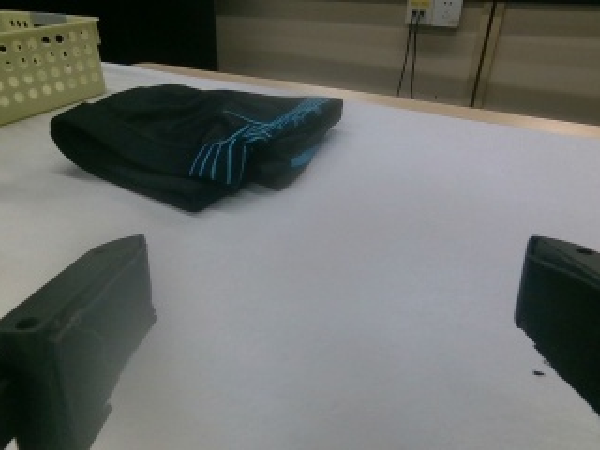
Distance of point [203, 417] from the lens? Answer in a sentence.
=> I'd estimate 15.0 cm.
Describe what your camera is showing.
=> A crumpled black fabric item with blue markings lies on a white table near a perforated basket, with your two dark gripper fingers in the foreground and a wall with a power outlet behind.
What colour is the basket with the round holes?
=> The basket is pale yellow.
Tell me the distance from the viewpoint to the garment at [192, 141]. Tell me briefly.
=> Estimated at 29.6 cm.
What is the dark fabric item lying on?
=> A white table surface
